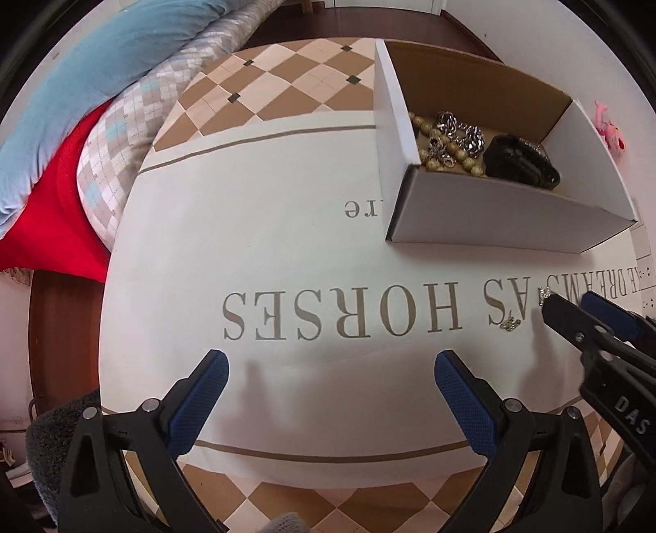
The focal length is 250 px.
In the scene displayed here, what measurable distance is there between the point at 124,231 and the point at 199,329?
131 millimetres

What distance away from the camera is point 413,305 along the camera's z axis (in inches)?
5.38

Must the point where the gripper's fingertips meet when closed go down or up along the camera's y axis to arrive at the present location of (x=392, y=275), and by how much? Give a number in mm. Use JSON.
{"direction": "up", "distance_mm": 36}

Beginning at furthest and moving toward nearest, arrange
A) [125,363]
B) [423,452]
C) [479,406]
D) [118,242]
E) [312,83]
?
[312,83] > [118,242] > [125,363] > [423,452] > [479,406]

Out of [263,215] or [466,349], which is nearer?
[466,349]

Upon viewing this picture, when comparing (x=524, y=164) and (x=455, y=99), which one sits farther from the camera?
(x=455, y=99)

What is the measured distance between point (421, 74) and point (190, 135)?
0.209 metres

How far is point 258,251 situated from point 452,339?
0.419 ft

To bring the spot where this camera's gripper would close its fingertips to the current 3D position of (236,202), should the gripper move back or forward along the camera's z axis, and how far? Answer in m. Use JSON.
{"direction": "forward", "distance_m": 0.031}

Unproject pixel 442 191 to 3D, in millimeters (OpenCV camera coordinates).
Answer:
(44, -34, 88)

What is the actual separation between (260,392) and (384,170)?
5.80 inches

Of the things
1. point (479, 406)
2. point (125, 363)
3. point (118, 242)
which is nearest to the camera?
point (479, 406)

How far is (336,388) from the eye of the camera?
13.0 cm

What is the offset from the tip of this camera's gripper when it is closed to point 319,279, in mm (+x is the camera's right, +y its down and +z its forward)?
(-6, -34, 14)

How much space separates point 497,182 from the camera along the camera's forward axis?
0.075 metres

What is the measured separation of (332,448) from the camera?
0.397 ft

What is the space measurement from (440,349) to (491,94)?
194mm

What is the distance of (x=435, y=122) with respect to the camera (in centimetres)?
16.0

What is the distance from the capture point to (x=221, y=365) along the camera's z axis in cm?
10.3

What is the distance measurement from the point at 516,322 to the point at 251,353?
166mm

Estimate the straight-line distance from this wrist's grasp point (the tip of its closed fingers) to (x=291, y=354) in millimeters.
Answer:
23

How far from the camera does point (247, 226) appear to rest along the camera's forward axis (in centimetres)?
15.6

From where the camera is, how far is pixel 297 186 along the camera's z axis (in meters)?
0.160

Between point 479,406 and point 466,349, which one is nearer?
point 479,406

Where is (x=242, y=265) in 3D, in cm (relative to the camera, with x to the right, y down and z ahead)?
(-5.4, -0.8, 15.0)

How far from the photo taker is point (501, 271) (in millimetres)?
136

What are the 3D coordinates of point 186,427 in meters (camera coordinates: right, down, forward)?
(-0.048, 0.050, 0.064)
